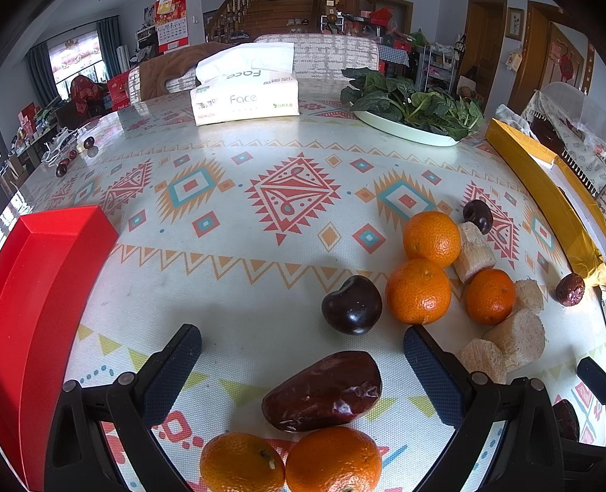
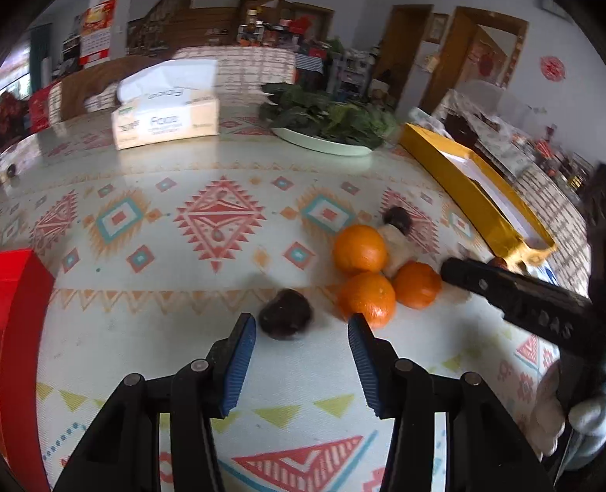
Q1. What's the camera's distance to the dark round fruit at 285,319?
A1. It's about 113 mm away.

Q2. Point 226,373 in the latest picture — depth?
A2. That's 73 mm.

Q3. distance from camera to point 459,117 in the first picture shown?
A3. Estimated at 235 mm.

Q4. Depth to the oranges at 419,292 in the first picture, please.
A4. I'd say 99 mm.

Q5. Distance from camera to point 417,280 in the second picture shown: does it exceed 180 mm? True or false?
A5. false

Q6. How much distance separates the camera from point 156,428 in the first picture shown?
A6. It's about 76 mm away.

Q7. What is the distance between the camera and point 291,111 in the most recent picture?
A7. That's 272 mm.

